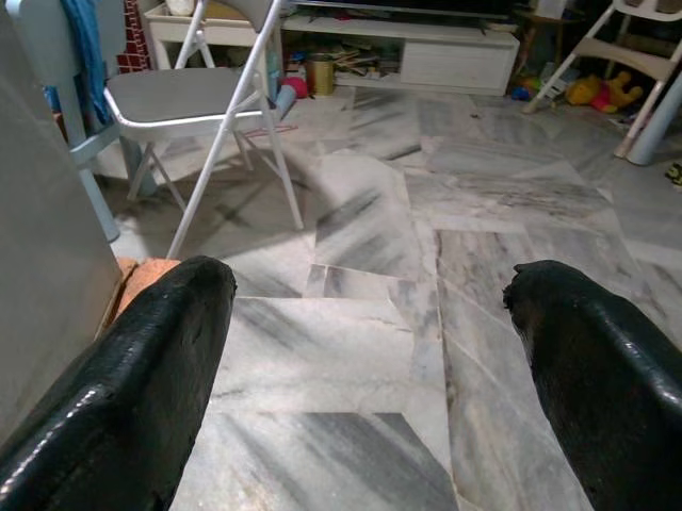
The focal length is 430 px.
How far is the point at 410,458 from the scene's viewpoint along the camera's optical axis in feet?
2.74

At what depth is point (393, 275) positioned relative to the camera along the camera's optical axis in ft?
3.99

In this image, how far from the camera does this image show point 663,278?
1265 millimetres

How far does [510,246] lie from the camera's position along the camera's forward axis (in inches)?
52.98

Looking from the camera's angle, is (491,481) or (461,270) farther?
(461,270)

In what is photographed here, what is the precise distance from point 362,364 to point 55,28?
39.65 inches

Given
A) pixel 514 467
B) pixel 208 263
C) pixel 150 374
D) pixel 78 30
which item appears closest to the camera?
pixel 150 374

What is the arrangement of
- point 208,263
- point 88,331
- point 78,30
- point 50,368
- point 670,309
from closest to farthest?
point 208,263, point 50,368, point 88,331, point 78,30, point 670,309

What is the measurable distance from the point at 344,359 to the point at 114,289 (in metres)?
0.51

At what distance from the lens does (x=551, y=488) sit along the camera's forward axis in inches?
31.78

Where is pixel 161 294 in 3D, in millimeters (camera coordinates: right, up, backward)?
(-31, -8, -74)

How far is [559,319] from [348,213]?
1354 millimetres

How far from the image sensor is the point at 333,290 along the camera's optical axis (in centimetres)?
115.8

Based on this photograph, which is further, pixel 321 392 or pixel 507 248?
pixel 507 248

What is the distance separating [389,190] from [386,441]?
3.011 ft

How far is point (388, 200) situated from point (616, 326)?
4.738 ft

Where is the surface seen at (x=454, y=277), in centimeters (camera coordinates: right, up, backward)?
(32.3, -7.7, -122.2)

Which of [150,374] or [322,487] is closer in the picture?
[150,374]

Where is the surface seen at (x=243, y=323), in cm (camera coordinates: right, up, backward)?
(-23.8, -17.8, -105.6)

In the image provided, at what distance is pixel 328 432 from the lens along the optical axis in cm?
86.2

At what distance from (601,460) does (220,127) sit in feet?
3.42

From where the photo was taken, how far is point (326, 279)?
118.8 centimetres

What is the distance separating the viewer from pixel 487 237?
137.1cm
